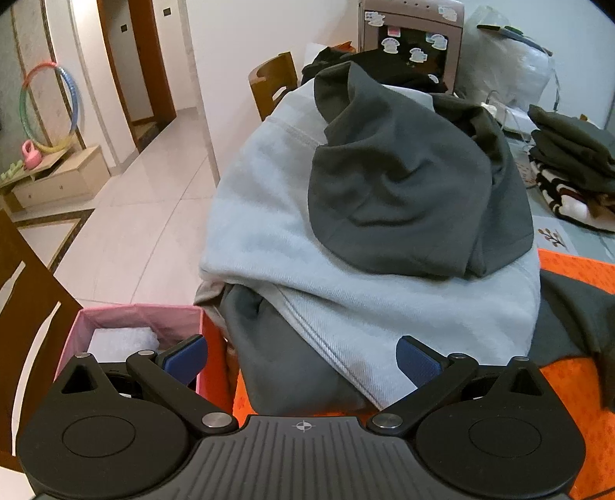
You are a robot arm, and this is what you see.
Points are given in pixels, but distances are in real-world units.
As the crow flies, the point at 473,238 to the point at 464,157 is 4 inches.
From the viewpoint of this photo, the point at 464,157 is 10 inches away.
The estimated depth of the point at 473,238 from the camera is 8 inches.
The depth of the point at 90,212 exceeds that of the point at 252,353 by 60 inches.
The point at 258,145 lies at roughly 13 inches from the camera.
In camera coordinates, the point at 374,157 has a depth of 9 inches.
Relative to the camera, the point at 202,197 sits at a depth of 66 inches.
